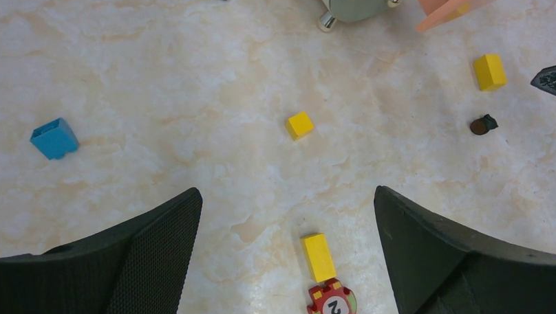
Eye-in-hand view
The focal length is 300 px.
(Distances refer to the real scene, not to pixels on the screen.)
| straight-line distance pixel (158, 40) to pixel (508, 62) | 55 cm |
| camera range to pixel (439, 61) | 45 cm |
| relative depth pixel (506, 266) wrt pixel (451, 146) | -36 cm |
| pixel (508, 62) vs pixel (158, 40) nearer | pixel (158, 40) |
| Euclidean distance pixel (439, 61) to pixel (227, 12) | 33 cm |
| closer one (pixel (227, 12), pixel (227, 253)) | pixel (227, 253) |
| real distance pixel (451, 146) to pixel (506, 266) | 42 cm |
